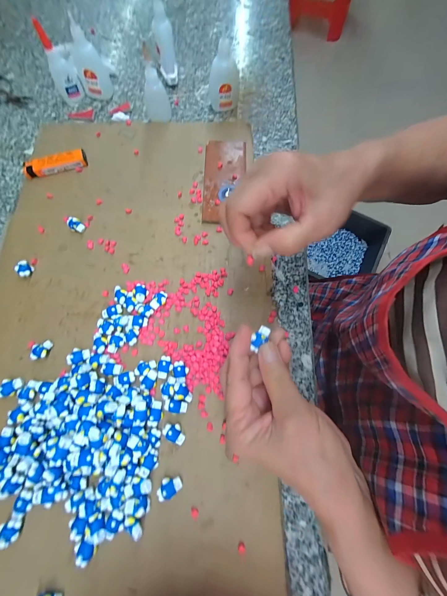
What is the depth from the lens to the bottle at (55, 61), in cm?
34.6
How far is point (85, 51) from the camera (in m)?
0.34
